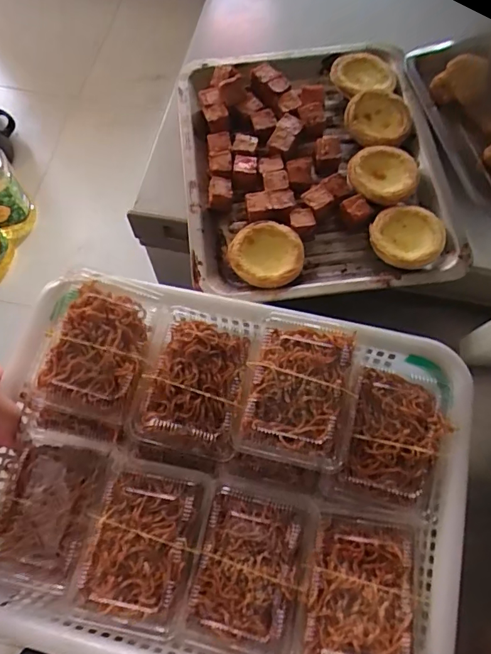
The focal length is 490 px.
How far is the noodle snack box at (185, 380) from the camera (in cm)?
41.0
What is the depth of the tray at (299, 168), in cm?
52.7
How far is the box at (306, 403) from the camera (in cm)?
40.2
